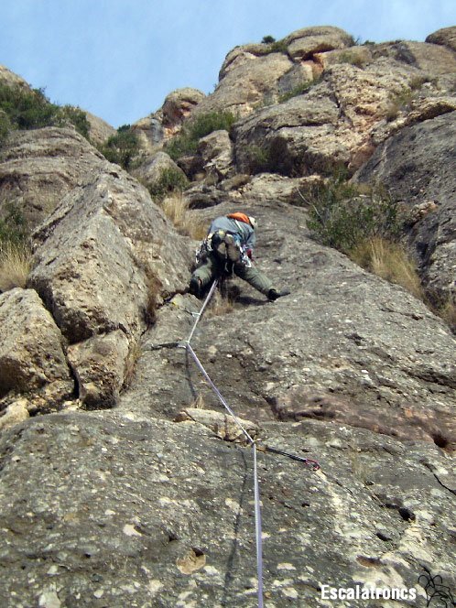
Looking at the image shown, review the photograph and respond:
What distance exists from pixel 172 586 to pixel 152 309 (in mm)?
3991

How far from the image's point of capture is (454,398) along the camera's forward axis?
18.2ft

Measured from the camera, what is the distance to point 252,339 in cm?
630

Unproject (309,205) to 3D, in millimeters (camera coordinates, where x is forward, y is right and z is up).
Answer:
(11477, 1409, 1692)

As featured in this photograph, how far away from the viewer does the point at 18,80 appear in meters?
19.1

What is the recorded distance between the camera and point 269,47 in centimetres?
2481

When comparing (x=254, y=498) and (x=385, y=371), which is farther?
(x=385, y=371)

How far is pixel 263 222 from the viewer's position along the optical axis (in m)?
10.5

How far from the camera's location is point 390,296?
7.03 m

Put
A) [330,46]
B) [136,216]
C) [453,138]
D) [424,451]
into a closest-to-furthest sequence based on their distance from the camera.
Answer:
1. [424,451]
2. [136,216]
3. [453,138]
4. [330,46]

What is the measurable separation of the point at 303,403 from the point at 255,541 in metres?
1.82

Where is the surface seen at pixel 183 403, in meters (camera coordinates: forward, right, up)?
(5.33, -0.35, -0.79)

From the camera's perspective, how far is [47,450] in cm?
388

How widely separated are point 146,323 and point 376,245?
140 inches

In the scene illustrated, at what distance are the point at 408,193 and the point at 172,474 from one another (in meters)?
7.22

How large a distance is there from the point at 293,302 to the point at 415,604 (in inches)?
167

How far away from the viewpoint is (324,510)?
393 centimetres

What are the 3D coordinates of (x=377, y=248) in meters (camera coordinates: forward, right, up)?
(8.61, 1.93, 0.71)

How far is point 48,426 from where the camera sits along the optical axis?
407 cm

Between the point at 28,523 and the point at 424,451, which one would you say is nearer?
the point at 28,523

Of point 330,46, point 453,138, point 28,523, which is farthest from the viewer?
point 330,46

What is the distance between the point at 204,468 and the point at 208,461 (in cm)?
8

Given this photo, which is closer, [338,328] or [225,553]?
[225,553]
